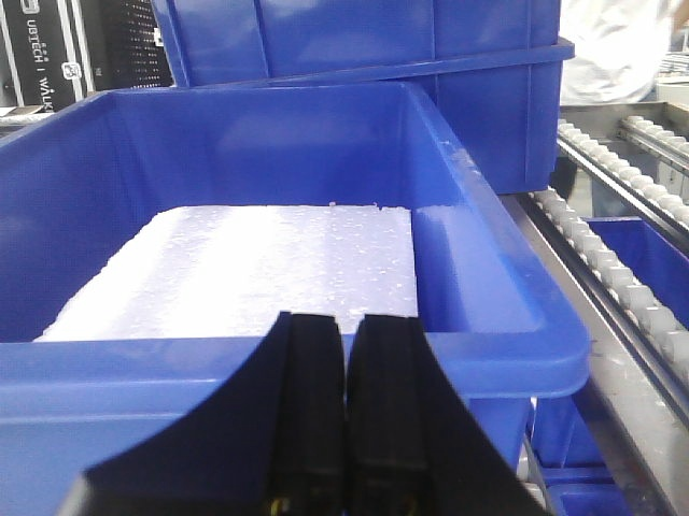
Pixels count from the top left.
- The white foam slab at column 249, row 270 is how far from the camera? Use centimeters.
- It's roughly 40.3 centimeters from the lens.
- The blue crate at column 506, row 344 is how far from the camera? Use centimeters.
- It's roughly 16.4 centimeters from the lens.
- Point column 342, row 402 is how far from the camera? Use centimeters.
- It's roughly 9.0 centimeters from the lens.
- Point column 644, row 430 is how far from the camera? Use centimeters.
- It's roughly 31.0 centimeters from the lens.
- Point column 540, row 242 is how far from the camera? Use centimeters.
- It's roughly 55.0 centimeters from the lens.
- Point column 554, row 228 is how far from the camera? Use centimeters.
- It's roughly 65.7 centimeters from the lens.
